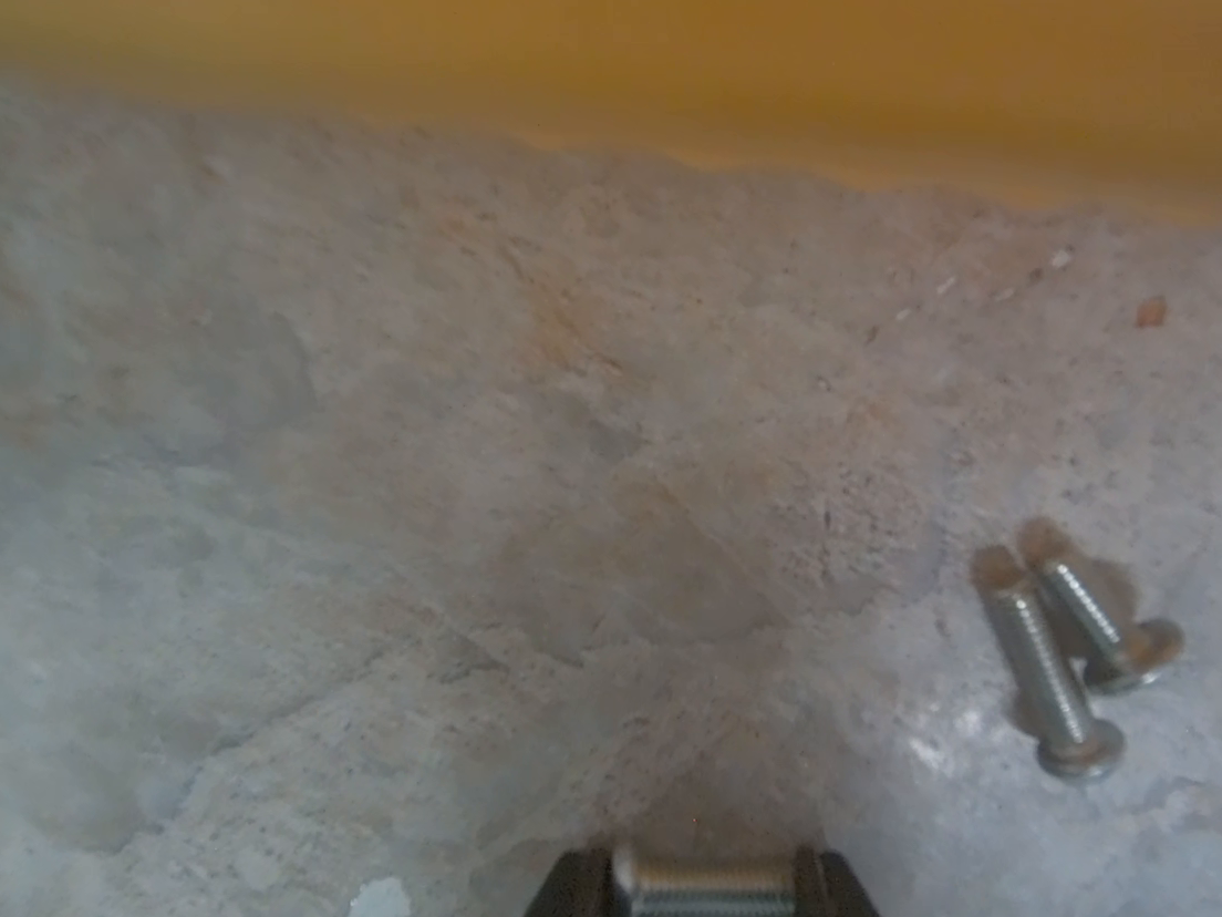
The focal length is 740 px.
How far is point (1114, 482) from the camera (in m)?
0.084
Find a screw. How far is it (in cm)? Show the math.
Pixel: (652, 886)
Edge pixels: (613, 889), (793, 889)
Size in the image = 793 - 613 = 180 px
Real size ≈ 2.2 cm
Depth = focal length * real size / size in the image = 740 * 2.2 / 180 = 9.0 cm
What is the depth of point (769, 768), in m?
0.088
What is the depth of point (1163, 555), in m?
0.085
